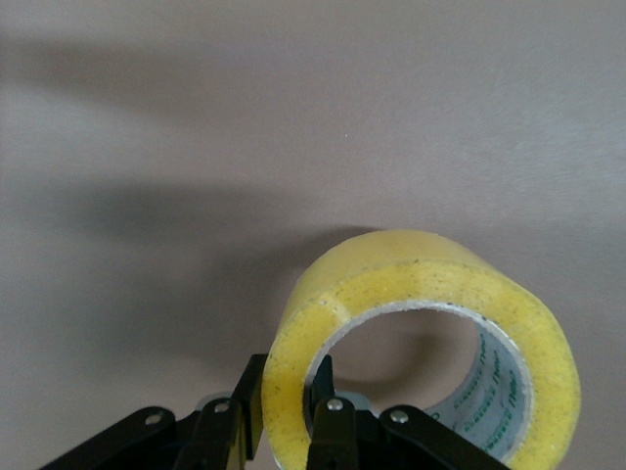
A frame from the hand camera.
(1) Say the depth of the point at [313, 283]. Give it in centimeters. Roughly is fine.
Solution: 15cm, roughly.
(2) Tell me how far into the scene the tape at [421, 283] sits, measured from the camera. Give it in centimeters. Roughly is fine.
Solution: The camera is 12cm from the tape at [421, 283].
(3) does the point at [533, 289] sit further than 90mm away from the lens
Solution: yes
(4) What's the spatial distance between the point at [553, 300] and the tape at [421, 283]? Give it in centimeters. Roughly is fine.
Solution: About 12cm.
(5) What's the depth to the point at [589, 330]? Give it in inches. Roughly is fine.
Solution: The point at [589, 330] sits about 8in away.
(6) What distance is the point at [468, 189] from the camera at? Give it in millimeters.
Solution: I'd say 197mm.
